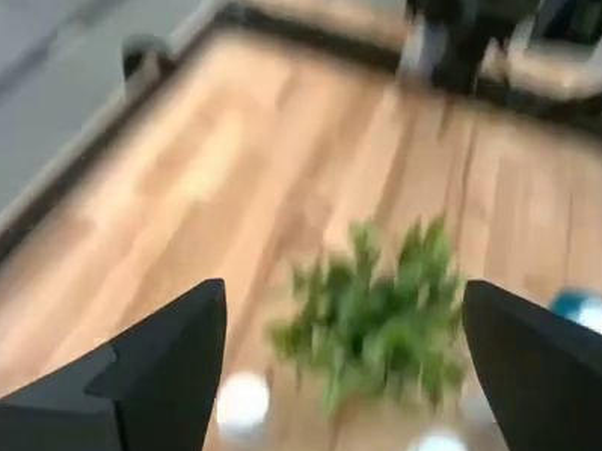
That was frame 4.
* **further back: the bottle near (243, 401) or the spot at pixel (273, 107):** the spot at pixel (273, 107)
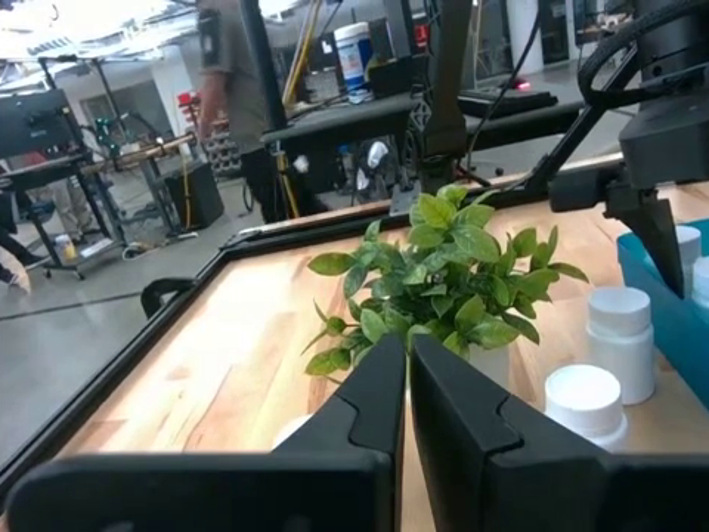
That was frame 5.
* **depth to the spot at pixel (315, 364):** 0.292 m
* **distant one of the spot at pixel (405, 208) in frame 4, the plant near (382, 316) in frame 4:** the spot at pixel (405, 208) in frame 4
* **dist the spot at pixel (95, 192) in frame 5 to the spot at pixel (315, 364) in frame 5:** 4.142 m
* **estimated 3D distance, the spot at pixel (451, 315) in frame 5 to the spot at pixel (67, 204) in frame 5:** 4.230 m
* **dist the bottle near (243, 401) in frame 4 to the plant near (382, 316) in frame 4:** 0.117 m
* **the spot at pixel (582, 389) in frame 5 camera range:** 0.232 m
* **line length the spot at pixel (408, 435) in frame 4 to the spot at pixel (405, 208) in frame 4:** 0.256 m
